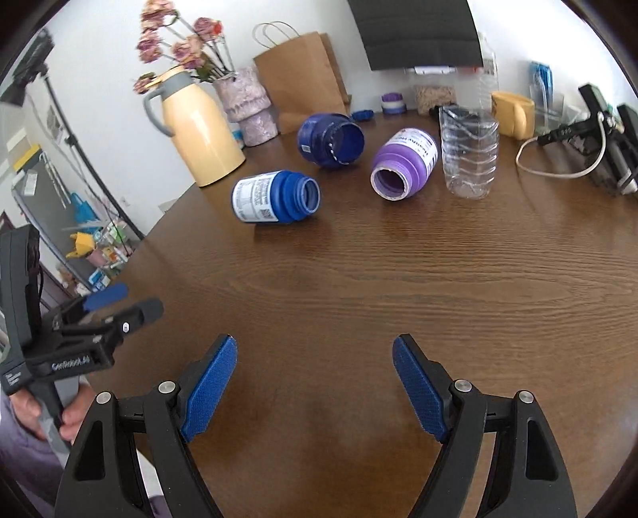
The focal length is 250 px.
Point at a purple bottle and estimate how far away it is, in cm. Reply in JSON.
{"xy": [404, 164], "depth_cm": 21.8}
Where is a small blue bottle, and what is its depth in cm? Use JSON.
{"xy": [280, 197], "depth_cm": 24.9}
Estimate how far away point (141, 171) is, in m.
1.003
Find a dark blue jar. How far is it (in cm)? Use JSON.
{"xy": [331, 141], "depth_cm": 29.4}
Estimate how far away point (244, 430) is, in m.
0.146
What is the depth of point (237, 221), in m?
0.346
